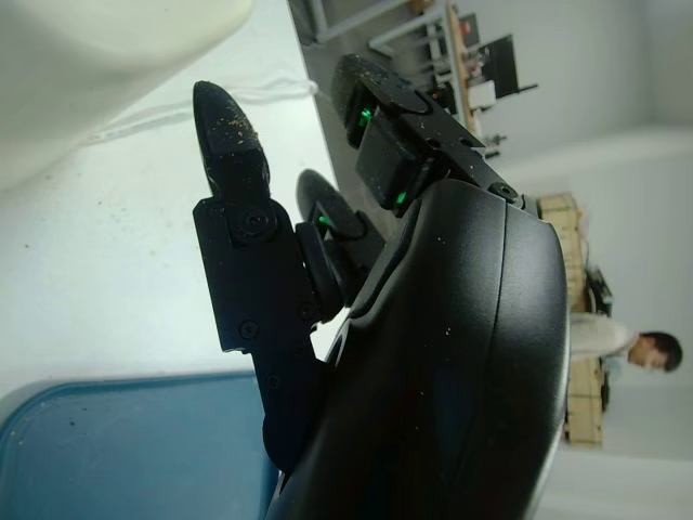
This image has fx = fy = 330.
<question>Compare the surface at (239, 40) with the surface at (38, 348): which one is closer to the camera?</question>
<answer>The surface at (38, 348).</answer>
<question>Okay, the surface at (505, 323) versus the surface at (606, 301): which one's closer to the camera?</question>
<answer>The surface at (505, 323).</answer>
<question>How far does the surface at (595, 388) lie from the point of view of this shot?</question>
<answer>2405 mm.</answer>
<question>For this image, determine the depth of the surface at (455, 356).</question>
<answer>60 mm.</answer>
